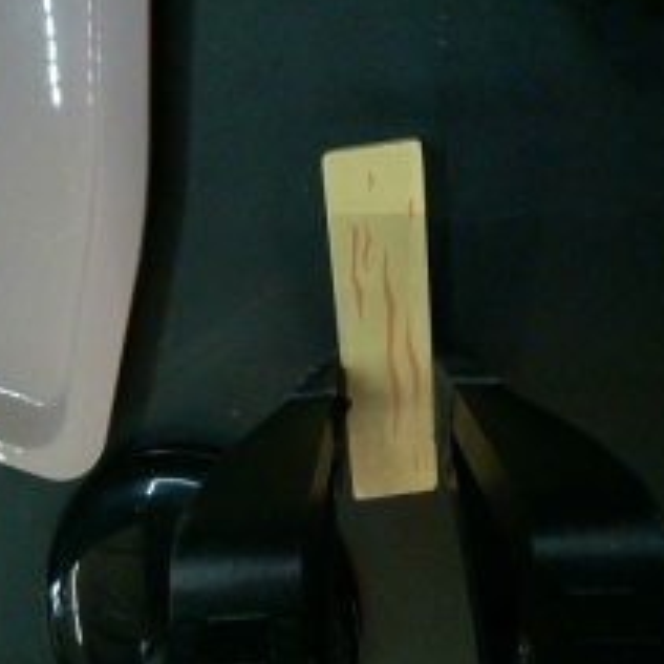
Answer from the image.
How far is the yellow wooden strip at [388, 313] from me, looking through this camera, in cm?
About 12.3 cm.
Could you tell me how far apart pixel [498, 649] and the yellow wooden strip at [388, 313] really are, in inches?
Looks like 2.4 in.
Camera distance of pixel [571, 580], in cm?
It's roughly 7.0 cm from the lens.
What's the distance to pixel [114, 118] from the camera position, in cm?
About 12.4 cm.
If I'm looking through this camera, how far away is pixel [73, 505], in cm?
Depth: 16.4 cm.
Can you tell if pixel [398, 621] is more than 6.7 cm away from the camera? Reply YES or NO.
YES
